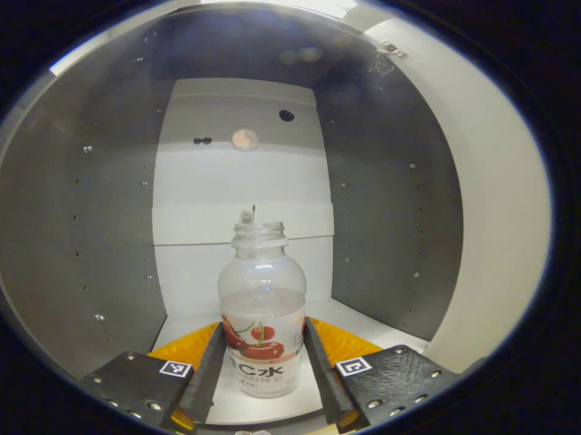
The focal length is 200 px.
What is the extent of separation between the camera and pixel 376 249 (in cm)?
30.2

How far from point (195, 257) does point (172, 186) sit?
0.511 feet

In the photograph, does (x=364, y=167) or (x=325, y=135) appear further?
(x=325, y=135)

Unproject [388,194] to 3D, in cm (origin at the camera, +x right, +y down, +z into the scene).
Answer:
(15.4, -3.9, 27.4)

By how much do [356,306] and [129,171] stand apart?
0.46 metres

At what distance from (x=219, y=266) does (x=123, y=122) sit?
0.31m

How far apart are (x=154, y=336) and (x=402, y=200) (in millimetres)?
445

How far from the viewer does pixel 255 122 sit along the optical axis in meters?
0.38

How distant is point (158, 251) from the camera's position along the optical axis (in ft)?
0.94

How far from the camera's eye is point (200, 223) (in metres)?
0.32

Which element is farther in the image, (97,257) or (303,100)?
(303,100)

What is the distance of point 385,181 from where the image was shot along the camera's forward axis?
0.28m

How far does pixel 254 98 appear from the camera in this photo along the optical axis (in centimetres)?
37.9

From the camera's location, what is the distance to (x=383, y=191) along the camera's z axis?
28.4 cm

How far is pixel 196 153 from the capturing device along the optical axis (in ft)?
1.06

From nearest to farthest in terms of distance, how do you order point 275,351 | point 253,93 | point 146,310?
point 275,351
point 146,310
point 253,93

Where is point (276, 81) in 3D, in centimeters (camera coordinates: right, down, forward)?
(-1.7, -41.7, 40.6)

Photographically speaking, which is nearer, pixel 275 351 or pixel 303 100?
pixel 275 351

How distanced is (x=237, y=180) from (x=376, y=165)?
0.829 ft

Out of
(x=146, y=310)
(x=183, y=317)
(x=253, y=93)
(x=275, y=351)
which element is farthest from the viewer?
(x=253, y=93)

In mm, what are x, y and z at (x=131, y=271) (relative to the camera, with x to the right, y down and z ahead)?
(-199, 81, 178)

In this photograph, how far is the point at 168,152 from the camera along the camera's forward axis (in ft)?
0.99

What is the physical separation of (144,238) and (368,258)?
37.6 centimetres
